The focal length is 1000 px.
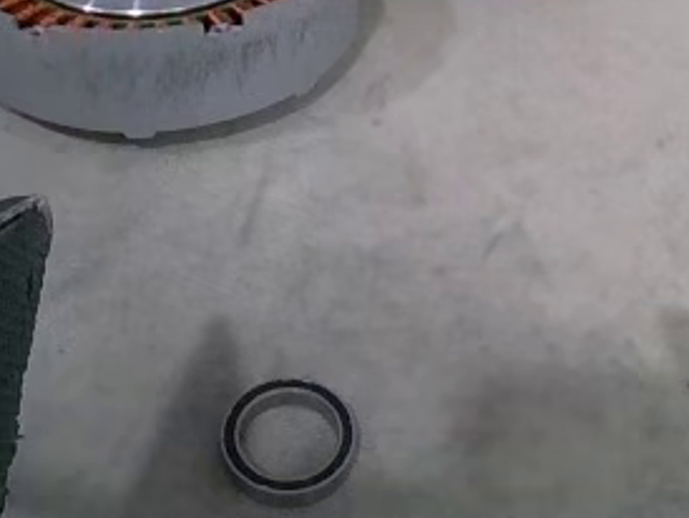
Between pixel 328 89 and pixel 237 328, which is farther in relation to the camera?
pixel 328 89

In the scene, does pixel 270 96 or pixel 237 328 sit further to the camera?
pixel 270 96

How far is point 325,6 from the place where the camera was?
19.6 cm

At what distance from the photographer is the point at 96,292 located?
0.168 metres

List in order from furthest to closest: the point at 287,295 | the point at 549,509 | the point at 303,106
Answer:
the point at 303,106, the point at 287,295, the point at 549,509

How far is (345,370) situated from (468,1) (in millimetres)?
113

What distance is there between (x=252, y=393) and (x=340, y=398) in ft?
0.044

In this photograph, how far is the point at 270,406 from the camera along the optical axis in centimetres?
15.3

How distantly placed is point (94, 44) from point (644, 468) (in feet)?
0.381

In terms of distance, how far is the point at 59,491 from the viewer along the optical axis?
0.142 meters

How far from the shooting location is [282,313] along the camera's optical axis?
16.7 centimetres

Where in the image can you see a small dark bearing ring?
(285, 443)

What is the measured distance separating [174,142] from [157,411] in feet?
0.211

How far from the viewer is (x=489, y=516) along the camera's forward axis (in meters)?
0.143

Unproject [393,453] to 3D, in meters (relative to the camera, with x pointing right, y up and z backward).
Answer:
(0.007, -0.028, -0.149)

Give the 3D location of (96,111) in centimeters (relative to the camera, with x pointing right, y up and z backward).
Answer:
(-4.8, 2.8, -18.9)

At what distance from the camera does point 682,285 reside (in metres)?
0.174

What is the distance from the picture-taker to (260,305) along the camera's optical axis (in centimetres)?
16.8
